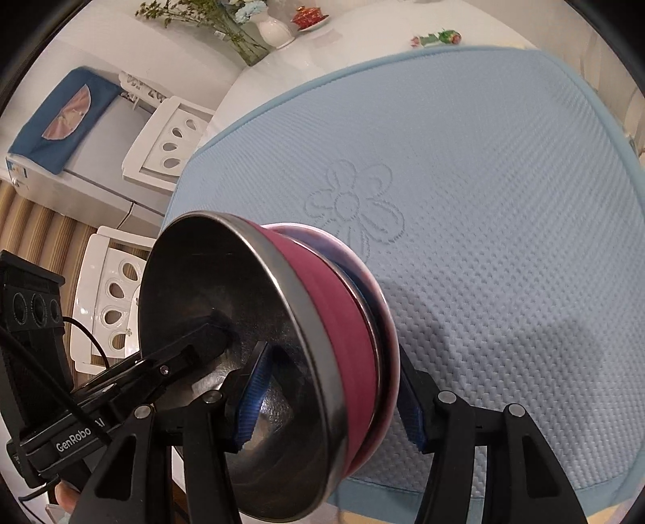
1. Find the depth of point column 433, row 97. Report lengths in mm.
178 mm
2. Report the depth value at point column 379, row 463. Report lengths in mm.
132 mm
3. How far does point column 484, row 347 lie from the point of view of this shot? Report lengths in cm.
12.2 cm
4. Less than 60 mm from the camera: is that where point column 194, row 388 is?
Nope
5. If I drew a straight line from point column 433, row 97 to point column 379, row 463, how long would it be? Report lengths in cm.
32.0 cm
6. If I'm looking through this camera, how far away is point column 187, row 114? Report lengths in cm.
57.7 cm
